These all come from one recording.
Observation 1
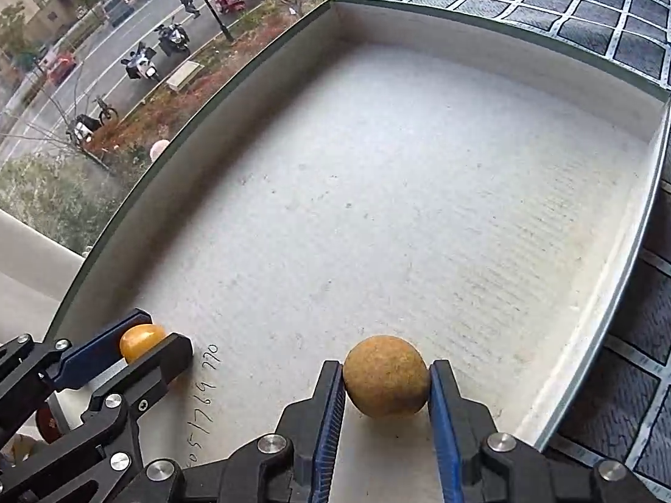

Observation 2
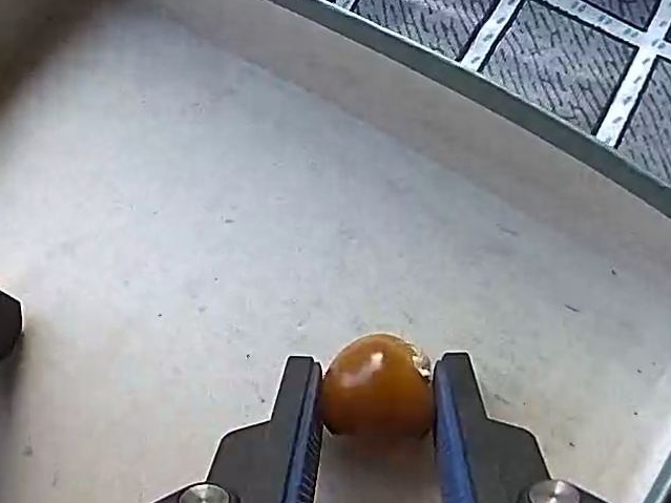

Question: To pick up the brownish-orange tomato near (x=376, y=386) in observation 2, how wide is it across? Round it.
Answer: about 2 cm

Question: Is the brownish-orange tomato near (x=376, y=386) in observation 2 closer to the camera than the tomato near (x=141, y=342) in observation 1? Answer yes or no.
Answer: yes

